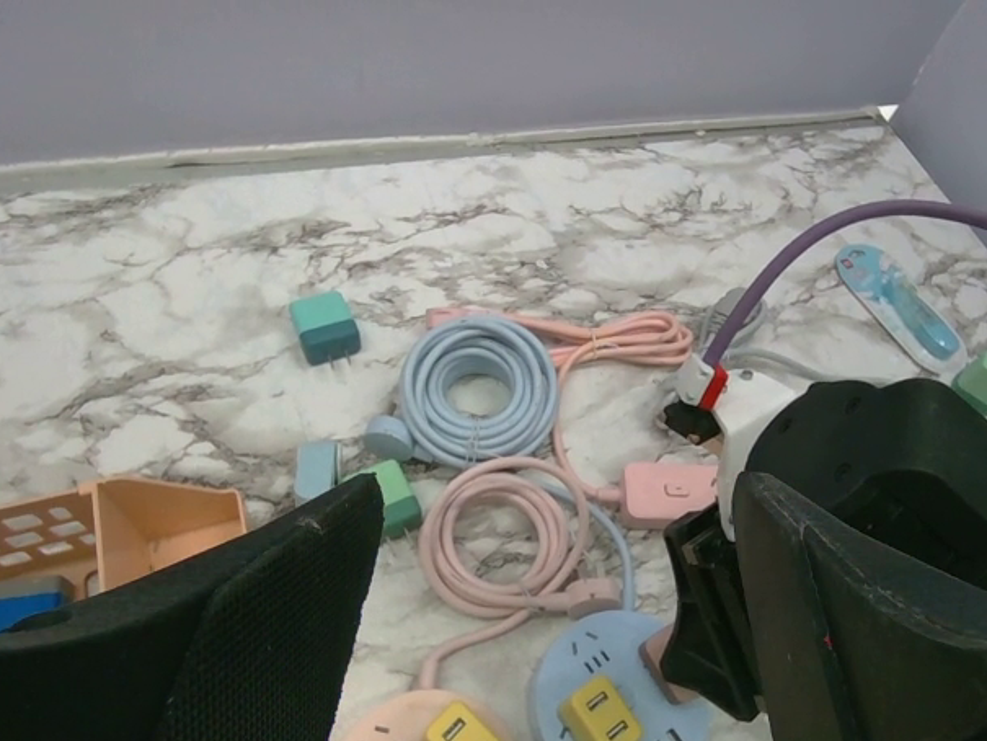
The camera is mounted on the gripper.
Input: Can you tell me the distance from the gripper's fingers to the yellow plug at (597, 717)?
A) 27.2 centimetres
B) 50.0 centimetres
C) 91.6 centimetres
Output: A
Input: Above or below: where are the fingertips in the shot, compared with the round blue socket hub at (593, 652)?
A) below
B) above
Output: B
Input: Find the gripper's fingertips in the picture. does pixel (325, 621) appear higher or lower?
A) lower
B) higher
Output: A
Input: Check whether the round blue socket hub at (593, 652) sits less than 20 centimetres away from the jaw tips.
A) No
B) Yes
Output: A
